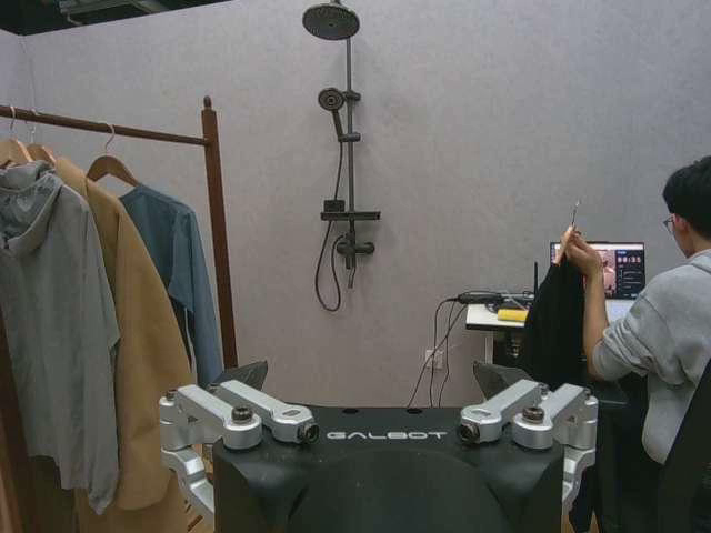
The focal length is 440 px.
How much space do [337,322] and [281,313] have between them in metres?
0.32

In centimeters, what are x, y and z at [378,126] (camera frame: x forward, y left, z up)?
(207.5, -13.1, 68.5)

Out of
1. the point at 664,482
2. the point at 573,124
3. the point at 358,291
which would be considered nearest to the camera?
the point at 664,482

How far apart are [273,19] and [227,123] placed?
0.56 meters

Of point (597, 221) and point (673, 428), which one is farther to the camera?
point (597, 221)

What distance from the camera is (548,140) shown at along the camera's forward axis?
73.81 inches

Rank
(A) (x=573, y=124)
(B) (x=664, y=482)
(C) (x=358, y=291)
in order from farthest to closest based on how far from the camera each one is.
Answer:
(C) (x=358, y=291) → (A) (x=573, y=124) → (B) (x=664, y=482)

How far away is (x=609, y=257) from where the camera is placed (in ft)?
5.56

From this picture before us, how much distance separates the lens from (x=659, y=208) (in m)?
1.78

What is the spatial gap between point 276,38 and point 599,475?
2.21m

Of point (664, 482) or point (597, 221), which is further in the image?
point (597, 221)

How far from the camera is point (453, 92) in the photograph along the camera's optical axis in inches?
76.87

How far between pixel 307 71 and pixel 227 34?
48.9cm

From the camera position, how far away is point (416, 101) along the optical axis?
6.582 ft

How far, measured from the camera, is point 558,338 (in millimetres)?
1178

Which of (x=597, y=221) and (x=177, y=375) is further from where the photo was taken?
(x=597, y=221)

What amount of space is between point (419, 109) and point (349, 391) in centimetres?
148.0

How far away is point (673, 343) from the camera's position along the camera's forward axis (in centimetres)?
93.2

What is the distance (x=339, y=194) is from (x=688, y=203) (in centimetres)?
146.4

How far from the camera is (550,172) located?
6.215 ft

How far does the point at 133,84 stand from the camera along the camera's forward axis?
2430mm

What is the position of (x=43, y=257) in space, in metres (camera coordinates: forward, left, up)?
(0.874, 0.621, 0.025)

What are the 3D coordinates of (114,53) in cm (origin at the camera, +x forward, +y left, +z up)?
(243.4, 132.9, 121.8)
